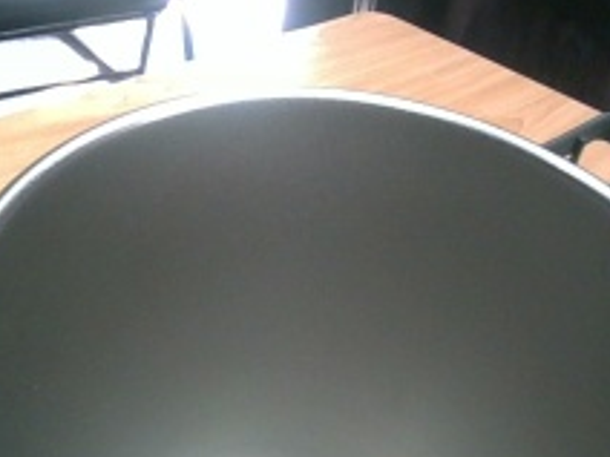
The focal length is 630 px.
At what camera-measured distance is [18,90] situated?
4.262 ft

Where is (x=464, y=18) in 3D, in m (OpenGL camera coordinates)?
(0.358, 0.476, -1.451)

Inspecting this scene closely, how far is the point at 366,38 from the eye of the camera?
51.4cm

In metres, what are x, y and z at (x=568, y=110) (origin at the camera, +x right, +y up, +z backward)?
(0.182, 0.082, -0.452)

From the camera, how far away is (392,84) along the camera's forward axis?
1.495ft

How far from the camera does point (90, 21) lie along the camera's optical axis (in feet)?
3.18

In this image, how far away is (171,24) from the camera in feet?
6.31

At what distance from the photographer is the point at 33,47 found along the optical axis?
174.7cm

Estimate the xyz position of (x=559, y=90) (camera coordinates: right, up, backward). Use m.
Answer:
(0.518, 0.283, -1.325)

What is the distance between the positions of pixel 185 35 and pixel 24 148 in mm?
816

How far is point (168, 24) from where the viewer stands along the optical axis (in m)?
1.92

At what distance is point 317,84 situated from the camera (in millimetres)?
454

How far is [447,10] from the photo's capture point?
4.854 ft
